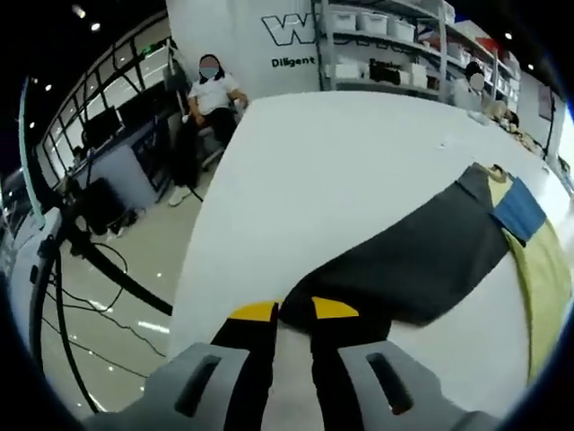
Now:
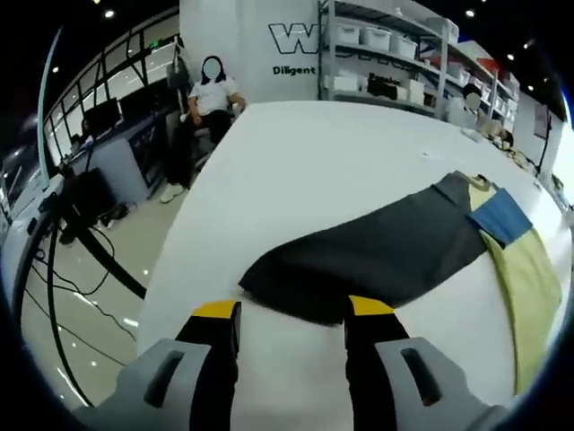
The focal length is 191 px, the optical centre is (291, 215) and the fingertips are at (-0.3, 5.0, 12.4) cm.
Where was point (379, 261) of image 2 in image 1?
[416, 275]
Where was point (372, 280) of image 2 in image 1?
[405, 293]
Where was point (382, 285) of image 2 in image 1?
[414, 296]
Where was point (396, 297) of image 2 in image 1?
[430, 310]
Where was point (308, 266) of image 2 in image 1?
[347, 288]
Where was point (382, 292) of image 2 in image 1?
[415, 305]
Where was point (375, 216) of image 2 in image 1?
[406, 224]
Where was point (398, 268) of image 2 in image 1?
[434, 279]
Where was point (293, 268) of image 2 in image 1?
[332, 289]
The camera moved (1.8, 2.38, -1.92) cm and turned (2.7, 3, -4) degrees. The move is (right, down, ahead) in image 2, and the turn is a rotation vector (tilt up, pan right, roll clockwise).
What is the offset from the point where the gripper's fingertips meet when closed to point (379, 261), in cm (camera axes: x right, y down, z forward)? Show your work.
In image 1: (416, 275)
Lens distortion: too large to triangulate
Depth ~ 15.7 cm
Right of the camera ~ 8.0 cm
Down from the camera ~ 4.2 cm
Offset = (right, down, depth) - fingertips = (8.0, 4.2, 15.7) - (-0.3, 5.0, 12.4) = (8.3, -0.8, 3.3) cm
Between the fingers? no
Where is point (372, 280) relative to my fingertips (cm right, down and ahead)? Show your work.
In image 1: (405, 293)
Lens distortion: too large to triangulate
Depth ~ 14.1 cm
Right of the camera ~ 6.7 cm
Down from the camera ~ 5.4 cm
Offset = (right, down, depth) - fingertips = (6.7, 5.4, 14.1) - (-0.3, 5.0, 12.4) = (7.0, 0.4, 1.7) cm
Between the fingers? no
